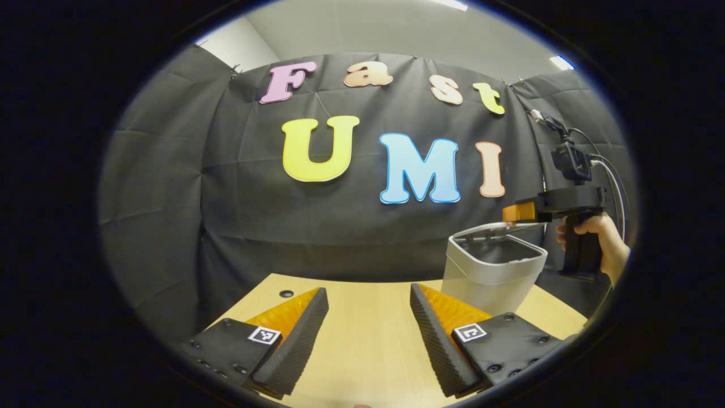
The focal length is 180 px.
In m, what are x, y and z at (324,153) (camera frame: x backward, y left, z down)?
(-0.738, 0.165, -0.288)

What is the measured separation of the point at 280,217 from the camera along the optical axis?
769mm

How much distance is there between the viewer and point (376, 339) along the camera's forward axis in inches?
15.49

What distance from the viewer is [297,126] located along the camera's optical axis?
0.722m

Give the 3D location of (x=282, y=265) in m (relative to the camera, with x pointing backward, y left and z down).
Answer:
(-0.792, 0.387, 0.297)

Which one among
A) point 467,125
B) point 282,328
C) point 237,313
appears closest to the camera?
point 282,328

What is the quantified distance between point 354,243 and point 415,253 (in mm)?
270

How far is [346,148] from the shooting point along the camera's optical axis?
2.349 ft

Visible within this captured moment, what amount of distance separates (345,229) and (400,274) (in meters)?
0.342

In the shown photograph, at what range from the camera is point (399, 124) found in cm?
71.2

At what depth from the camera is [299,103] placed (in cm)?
72.1

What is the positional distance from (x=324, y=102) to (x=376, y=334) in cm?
107.6

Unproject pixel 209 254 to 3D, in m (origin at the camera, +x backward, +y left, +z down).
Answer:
(-0.774, 0.920, 0.293)

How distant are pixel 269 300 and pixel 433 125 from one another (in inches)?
42.85

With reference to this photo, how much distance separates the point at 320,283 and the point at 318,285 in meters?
0.021

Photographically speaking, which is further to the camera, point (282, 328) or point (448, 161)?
point (448, 161)

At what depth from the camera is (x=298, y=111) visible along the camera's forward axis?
2.376ft

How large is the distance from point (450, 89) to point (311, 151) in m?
0.823

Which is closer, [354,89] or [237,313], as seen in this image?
[237,313]

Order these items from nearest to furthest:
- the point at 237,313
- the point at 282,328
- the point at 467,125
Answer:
1. the point at 282,328
2. the point at 237,313
3. the point at 467,125

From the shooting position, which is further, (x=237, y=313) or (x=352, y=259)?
(x=352, y=259)

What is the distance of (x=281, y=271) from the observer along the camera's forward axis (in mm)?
796

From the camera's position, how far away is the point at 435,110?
0.692 meters
